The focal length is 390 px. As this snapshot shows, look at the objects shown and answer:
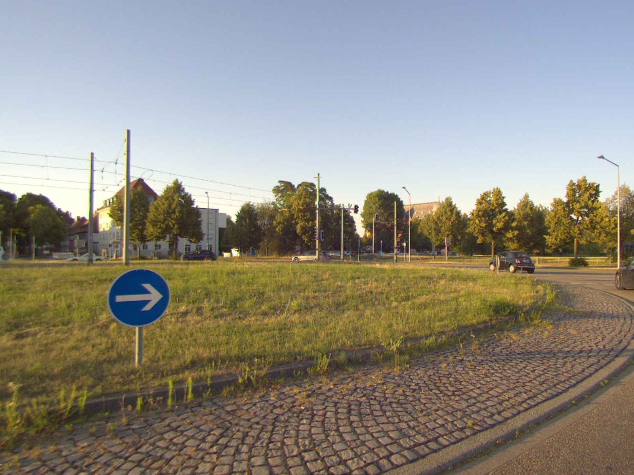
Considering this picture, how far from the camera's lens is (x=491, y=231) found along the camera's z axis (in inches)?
1926

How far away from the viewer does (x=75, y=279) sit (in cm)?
1201

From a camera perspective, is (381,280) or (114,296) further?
(381,280)

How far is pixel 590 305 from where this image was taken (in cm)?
880

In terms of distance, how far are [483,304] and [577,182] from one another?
40.7 meters

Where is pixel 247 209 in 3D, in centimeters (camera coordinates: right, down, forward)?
(-1261, -488, 7295)

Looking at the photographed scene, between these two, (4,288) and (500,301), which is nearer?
(500,301)

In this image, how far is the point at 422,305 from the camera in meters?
7.85

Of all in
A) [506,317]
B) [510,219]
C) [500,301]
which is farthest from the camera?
[510,219]

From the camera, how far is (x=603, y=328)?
6469 millimetres

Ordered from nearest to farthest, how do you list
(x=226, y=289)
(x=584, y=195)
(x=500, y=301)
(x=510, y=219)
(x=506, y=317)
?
(x=506, y=317) < (x=500, y=301) < (x=226, y=289) < (x=584, y=195) < (x=510, y=219)

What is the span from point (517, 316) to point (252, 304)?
5071 mm

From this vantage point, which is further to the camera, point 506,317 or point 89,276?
point 89,276

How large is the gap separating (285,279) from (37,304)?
226 inches

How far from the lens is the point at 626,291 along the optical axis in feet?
40.8

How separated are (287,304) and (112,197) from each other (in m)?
70.1

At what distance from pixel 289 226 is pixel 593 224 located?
1604 inches

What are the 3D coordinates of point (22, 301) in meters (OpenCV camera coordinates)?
(-5.47, 1.14, 7.66)

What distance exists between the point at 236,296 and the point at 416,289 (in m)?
4.58

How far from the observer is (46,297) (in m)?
8.05

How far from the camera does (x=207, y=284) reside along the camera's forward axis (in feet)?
32.8

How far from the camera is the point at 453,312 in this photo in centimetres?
714

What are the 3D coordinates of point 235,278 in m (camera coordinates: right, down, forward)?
(-2.48, 1.21, 12.10)
